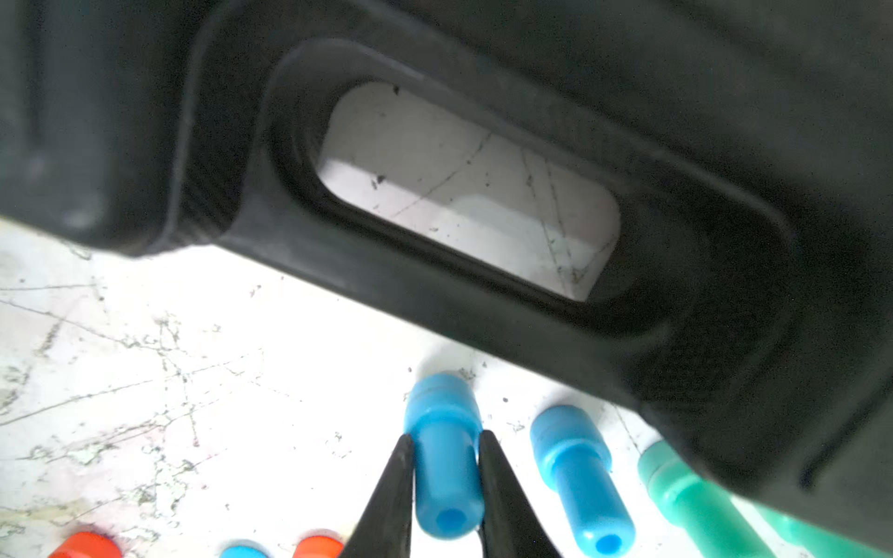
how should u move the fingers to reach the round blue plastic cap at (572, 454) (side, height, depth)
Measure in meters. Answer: right: 0.044m, down: 0.012m, forward: 0.008m
